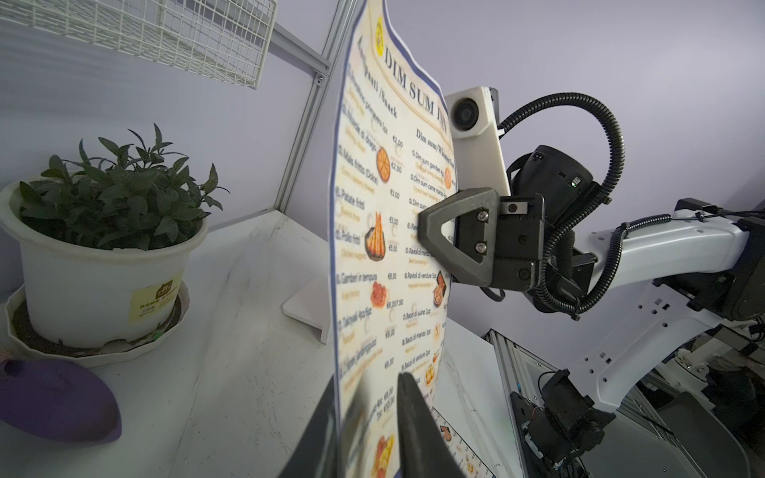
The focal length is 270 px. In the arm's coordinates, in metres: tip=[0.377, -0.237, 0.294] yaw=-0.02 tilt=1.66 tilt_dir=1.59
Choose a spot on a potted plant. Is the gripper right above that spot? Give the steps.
Potted plant: at (107, 232)
Where the gripper would land: (360, 416)
Offset right in the image ~ -0.236 m
Offset up in the image ~ 0.174 m
Image right, in the arm's axes = (cos(yaw), sin(yaw)) = (cos(-0.02), sin(-0.02)) = (1.000, -0.020)
Image up, in the arm's axes = (-sin(yaw), cos(yaw)) = (0.020, 1.000)
Move = offset right * image right + offset up * image up = -0.236 * (1.000, -0.020) + 0.174 * (0.020, 1.000) = (-0.233, 0.179) m
Target = tip + move = (0.377, -0.237) + (-0.233, 0.179) = (0.144, -0.058) m
Distance to move = sqrt((-0.233)**2 + 0.179**2) = 0.294 m
Lined up (within 0.02 m)? 0.294 >= 0.02, so no
